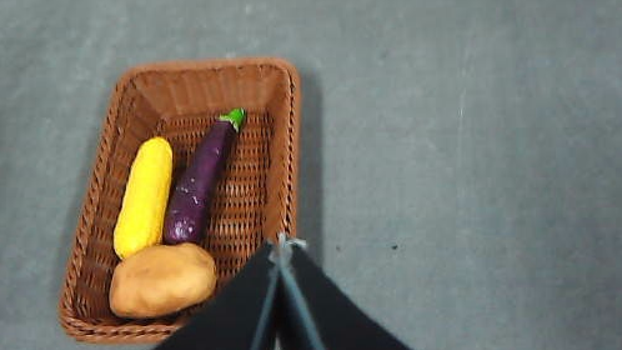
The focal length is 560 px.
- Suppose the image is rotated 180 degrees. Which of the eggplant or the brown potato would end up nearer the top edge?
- the brown potato
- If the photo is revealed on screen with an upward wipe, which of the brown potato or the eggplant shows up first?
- the brown potato
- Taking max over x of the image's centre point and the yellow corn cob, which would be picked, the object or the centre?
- the centre
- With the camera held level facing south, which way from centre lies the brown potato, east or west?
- east
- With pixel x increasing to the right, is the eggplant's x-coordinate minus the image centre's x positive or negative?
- negative
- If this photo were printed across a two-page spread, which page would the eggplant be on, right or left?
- left
